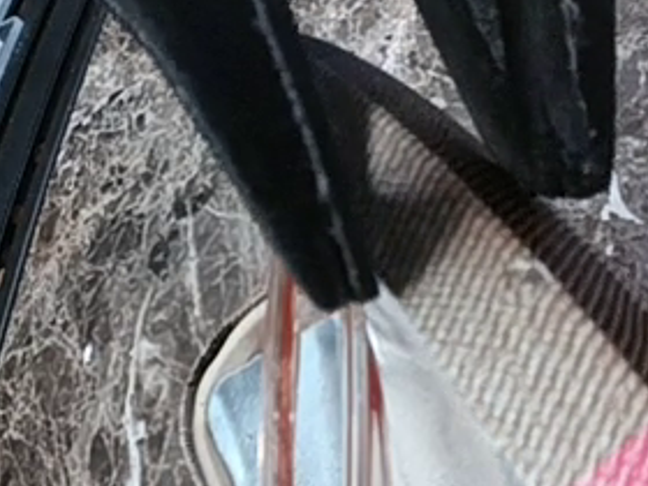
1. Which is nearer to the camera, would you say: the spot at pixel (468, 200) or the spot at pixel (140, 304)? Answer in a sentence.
I'd say the spot at pixel (468, 200).
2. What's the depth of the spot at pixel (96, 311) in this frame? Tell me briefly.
8 inches from the camera.
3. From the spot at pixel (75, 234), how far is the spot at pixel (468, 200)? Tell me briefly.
Close to 7 inches.
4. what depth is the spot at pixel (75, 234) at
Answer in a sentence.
Its depth is about 9 inches.
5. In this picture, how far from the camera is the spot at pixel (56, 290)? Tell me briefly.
Approximately 9 inches.
